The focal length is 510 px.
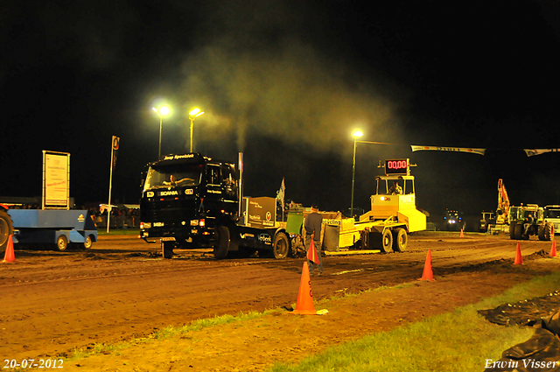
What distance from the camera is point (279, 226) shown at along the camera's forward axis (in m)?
19.2

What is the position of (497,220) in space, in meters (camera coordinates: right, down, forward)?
(20.48, 3.21, 48.38)

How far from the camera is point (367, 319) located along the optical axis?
7.92m

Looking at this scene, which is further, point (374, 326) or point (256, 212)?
point (256, 212)

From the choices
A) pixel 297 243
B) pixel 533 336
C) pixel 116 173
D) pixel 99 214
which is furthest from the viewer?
pixel 116 173

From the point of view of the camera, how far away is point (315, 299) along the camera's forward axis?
9859mm

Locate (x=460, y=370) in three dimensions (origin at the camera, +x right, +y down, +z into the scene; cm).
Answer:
(182, 186, 518)

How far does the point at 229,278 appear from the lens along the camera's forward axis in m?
12.7

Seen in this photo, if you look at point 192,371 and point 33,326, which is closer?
point 192,371

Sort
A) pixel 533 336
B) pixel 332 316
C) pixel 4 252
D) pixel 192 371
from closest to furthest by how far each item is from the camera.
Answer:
pixel 192 371, pixel 533 336, pixel 332 316, pixel 4 252

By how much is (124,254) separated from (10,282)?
8430 mm

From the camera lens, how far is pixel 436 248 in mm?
28188

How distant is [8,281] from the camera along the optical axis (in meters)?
11.2

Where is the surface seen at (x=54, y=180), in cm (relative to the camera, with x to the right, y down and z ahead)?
(-870, -20, 1984)

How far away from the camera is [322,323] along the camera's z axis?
7574 millimetres

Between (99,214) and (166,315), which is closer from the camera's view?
(166,315)

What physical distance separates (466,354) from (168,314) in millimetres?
4640

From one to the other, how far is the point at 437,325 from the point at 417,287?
14.1ft

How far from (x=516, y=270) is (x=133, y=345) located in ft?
43.3

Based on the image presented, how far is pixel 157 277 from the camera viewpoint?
41.3 ft

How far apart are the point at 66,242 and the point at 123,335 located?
14.8m

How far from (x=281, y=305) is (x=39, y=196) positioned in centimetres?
5810

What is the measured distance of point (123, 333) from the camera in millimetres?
6895
